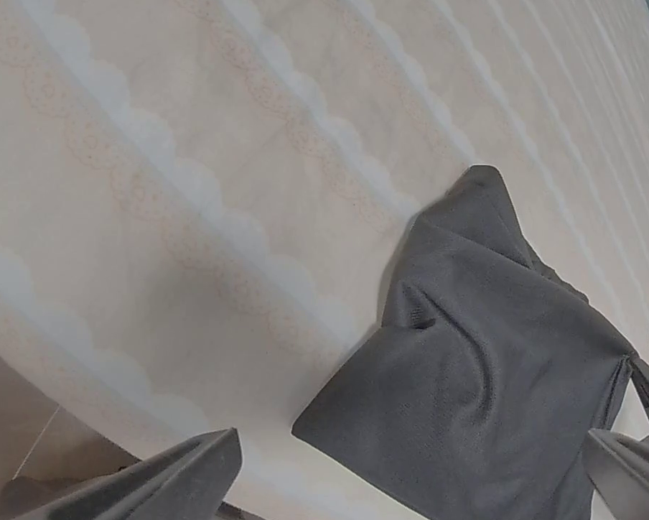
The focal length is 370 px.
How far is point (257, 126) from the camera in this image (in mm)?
171

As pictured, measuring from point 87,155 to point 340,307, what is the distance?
129 millimetres

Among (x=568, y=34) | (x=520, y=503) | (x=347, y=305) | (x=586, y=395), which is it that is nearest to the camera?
(x=347, y=305)

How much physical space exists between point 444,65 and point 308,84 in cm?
11.5

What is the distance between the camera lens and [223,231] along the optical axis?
0.527ft

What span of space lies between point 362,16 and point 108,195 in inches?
6.88

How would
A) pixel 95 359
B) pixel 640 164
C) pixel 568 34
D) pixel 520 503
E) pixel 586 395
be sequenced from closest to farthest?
pixel 95 359, pixel 520 503, pixel 586 395, pixel 568 34, pixel 640 164

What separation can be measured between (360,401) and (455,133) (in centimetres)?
18.2

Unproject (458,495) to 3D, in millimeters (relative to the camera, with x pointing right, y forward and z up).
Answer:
(76, 195, -146)

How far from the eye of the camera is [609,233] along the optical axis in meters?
0.359

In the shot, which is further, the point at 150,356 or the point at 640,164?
the point at 640,164

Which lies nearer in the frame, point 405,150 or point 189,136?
point 189,136

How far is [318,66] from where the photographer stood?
0.619 feet

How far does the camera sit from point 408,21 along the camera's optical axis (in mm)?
222

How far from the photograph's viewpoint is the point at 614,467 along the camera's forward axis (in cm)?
6.1

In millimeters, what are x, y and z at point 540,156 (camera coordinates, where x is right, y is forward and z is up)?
(191, 290, 95)

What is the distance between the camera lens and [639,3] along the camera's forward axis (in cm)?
65.2

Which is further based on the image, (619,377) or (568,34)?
(568,34)

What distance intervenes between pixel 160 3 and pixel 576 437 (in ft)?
1.334

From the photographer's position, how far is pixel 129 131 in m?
0.144

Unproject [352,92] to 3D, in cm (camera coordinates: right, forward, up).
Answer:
(1.3, 19.8, 9.4)

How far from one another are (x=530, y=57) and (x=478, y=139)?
148 millimetres

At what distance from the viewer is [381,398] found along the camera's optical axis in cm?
17.1
